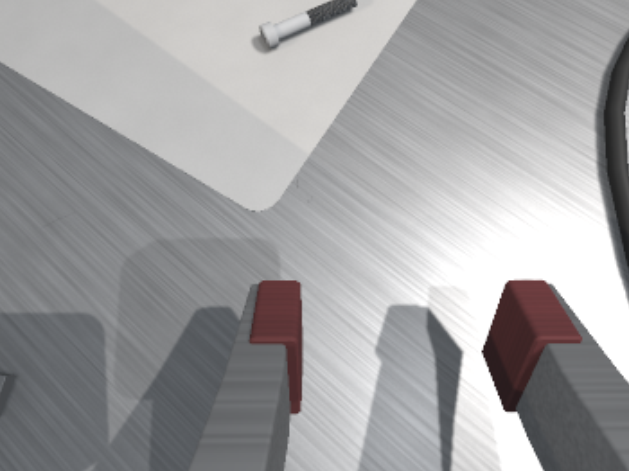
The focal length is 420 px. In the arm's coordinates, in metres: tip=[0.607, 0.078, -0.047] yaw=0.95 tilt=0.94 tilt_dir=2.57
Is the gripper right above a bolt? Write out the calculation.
Bolt: pixel (306, 20)
Where the gripper would land if lowered vertically: (385, 327)
Error right in the picture ≈ -0.025 m
Error up in the picture ≈ 0.115 m
Picture right, in the arm's axes = (cos(yaw), sin(yaw)) = (cos(0.95), sin(0.95)) = (0.582, 0.813)
Picture up, in the arm's axes = (-sin(yaw), cos(yaw)) = (-0.813, 0.582)
Move = error right * picture right + error up * picture up = -0.025 * (0.582, 0.813) + 0.115 * (-0.813, 0.582) = (-0.108, 0.047) m
New position = tip + move = (0.607, 0.078) + (-0.108, 0.047) = (0.499, 0.125) m
Length of the move = sqrt((-0.108)^2 + 0.047^2) = 0.118 m
Lined up (within 0.02 m)? 0.118 >= 0.02, so no
